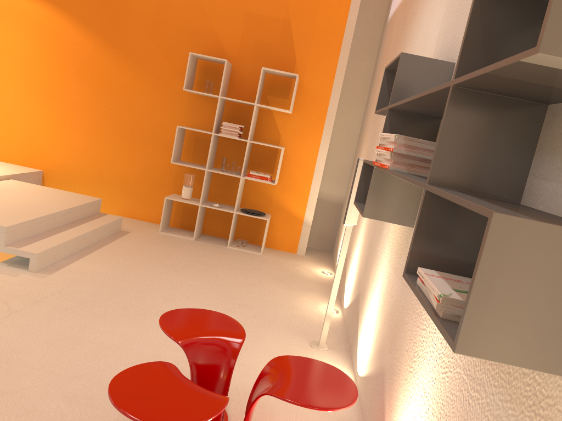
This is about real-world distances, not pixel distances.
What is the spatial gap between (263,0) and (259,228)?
8.46 ft

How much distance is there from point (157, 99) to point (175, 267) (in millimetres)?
2253

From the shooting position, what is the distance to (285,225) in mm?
5778

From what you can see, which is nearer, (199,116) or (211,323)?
(211,323)

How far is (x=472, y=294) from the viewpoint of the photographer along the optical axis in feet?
2.80

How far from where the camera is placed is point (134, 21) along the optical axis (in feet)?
18.1

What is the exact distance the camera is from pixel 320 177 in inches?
223

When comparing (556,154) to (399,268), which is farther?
(399,268)

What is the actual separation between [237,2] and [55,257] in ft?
11.1

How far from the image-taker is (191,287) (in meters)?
3.97

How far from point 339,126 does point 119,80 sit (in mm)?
2674

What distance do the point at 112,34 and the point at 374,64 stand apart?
3.09 meters

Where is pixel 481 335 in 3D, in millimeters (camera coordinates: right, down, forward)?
(356, 222, 863)

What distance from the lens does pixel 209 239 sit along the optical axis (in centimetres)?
564

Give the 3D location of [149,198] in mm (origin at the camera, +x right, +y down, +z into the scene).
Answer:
(-1580, -141, 5827)

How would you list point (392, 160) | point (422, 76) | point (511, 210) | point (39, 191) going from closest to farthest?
point (511, 210) < point (392, 160) < point (422, 76) < point (39, 191)

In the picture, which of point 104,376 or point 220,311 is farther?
point 220,311

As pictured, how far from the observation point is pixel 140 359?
2692 millimetres

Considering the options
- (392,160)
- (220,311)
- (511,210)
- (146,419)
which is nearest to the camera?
(511,210)

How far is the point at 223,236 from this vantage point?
19.2ft

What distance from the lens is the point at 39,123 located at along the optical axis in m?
5.77

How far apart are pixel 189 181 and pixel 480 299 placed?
15.9 ft

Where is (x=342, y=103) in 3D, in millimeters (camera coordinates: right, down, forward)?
(764, -1321, 6021)
